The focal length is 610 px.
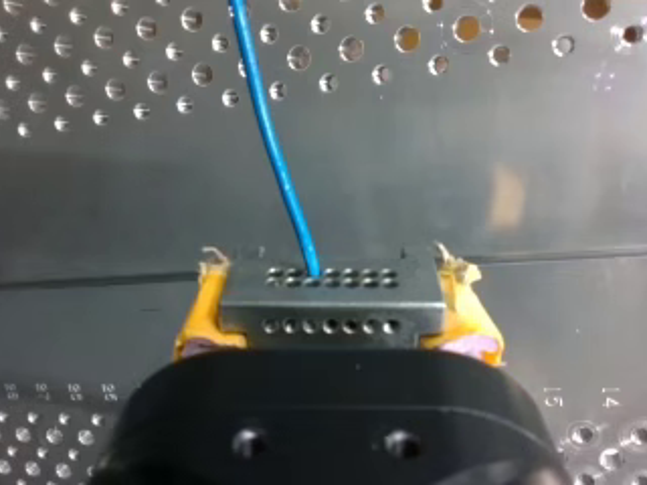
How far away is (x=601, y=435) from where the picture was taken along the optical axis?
0.797 ft

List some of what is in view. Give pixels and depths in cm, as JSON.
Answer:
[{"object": "grey connector", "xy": [328, 298], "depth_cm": 11.3}]

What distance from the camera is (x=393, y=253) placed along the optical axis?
25.4cm

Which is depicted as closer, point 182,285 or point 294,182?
point 294,182

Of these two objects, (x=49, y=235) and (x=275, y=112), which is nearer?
(x=275, y=112)

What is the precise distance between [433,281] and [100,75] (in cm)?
21.4

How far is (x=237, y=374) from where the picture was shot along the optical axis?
8.4cm

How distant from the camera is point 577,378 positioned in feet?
0.791

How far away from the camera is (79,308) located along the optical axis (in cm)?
31.1

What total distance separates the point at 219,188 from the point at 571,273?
0.495ft

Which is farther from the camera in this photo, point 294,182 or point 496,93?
point 294,182

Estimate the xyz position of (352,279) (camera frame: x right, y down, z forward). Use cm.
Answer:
(0.6, 0.7, 11.8)

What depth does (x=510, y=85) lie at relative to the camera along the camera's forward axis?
0.225 metres

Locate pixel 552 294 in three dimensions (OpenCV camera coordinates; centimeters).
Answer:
(9.0, 2.0, 23.7)

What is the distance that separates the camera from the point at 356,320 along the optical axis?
11.2 centimetres

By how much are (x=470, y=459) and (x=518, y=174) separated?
178 millimetres

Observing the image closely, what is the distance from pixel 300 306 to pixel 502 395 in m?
0.042

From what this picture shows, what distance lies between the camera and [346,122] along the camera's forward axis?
9.73 inches
